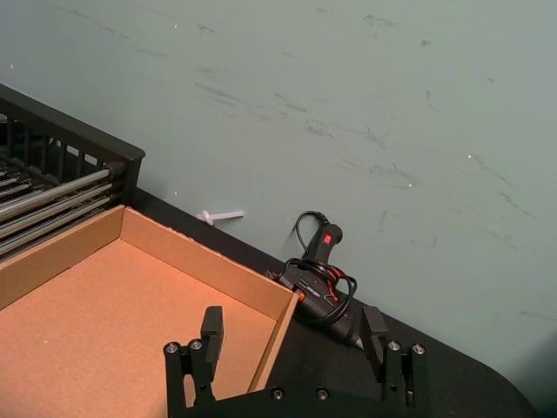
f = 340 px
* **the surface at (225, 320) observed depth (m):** 0.318
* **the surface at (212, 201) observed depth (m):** 0.450
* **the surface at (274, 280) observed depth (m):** 0.350
